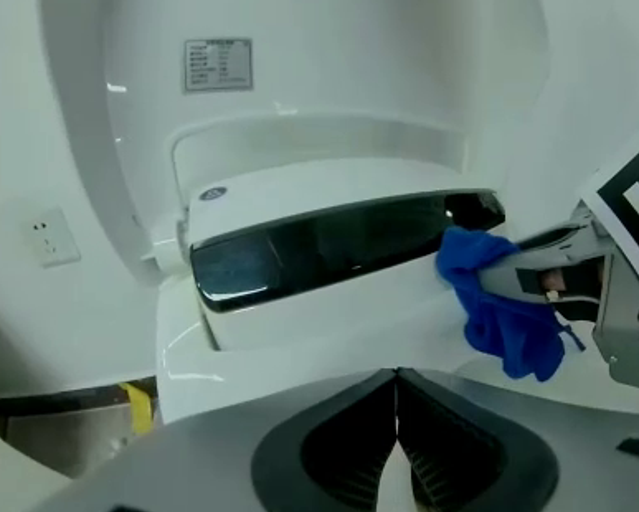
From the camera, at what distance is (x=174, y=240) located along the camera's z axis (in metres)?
0.161

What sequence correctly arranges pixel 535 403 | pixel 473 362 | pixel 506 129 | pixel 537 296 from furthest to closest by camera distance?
pixel 506 129 > pixel 473 362 > pixel 537 296 > pixel 535 403

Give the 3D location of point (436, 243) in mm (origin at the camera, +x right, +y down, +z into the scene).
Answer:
(91, -9, 181)

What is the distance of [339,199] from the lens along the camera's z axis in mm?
178

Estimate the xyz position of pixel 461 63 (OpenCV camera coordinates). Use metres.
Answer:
(0.150, -0.228, 0.212)

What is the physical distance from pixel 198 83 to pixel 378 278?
182 mm

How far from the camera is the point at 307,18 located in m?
0.156

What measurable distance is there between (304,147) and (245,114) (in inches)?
2.19

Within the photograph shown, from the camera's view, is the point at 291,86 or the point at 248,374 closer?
the point at 248,374

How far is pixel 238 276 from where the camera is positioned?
0.145 meters

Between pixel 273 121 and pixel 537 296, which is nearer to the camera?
pixel 537 296

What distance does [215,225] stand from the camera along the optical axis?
0.525 feet

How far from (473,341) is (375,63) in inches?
10.31

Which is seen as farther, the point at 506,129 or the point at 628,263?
the point at 506,129

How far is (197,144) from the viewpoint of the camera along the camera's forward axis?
0.170m

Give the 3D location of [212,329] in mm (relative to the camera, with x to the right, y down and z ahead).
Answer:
(-61, 41, 142)

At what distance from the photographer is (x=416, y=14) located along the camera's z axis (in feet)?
0.577

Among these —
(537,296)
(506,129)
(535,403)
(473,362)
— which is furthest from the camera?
(506,129)

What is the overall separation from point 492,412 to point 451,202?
0.612 ft

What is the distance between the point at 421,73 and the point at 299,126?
0.144 meters

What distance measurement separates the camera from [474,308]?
0.175 metres

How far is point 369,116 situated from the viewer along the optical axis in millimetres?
208
